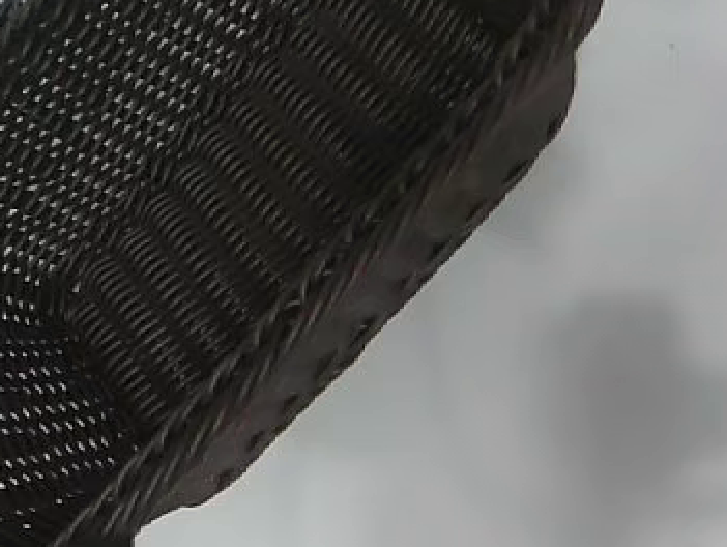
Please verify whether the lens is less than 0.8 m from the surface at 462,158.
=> yep
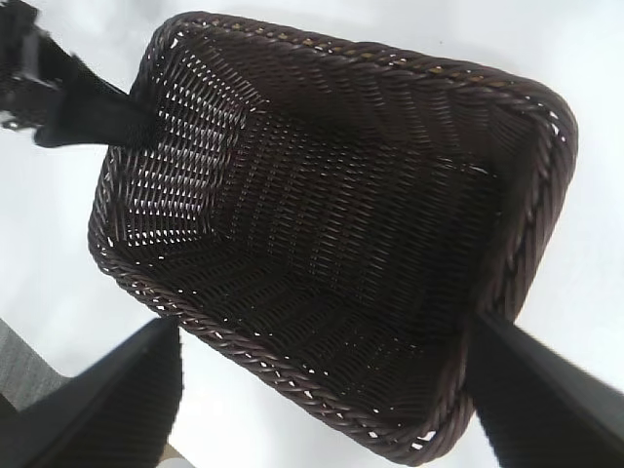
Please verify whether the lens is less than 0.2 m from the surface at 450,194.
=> nope
